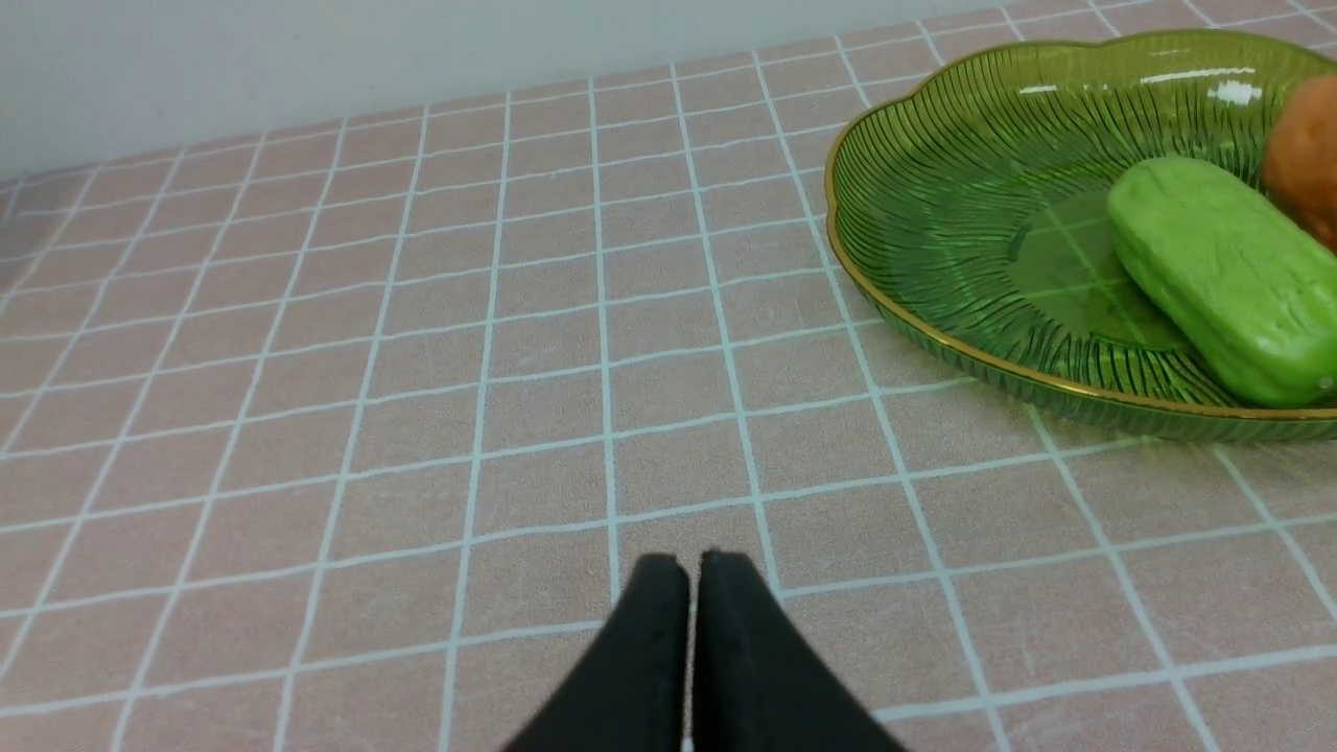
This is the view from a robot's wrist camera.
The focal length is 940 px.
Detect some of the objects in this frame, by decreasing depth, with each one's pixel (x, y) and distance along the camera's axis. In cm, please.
green glass bowl: [966, 207], 39.9 cm
green vegetable: [1255, 292], 28.5 cm

